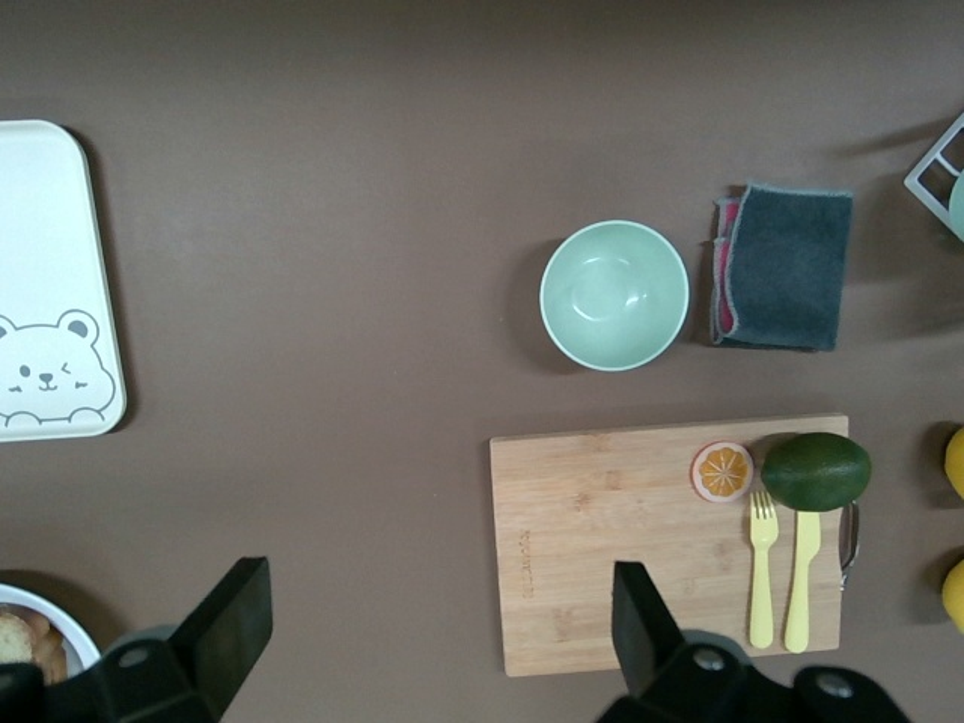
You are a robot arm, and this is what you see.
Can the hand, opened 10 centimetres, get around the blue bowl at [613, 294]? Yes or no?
no
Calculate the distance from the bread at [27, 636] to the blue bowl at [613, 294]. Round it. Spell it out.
sixty centimetres
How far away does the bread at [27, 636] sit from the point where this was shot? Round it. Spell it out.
fifty-one centimetres
